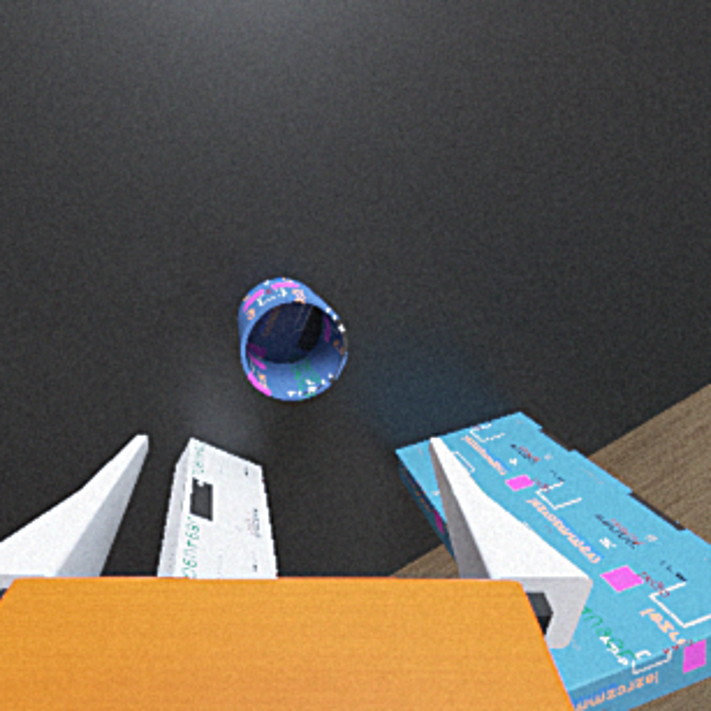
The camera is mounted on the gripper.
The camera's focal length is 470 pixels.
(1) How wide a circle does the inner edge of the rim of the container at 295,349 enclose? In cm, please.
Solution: 4.8
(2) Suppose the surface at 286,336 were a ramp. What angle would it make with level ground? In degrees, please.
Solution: 0
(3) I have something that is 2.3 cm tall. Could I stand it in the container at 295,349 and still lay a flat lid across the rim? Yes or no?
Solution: yes
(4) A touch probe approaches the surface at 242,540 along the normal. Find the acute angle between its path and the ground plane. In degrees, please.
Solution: 0
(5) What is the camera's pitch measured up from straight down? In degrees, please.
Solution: 24
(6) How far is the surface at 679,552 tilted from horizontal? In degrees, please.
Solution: 90
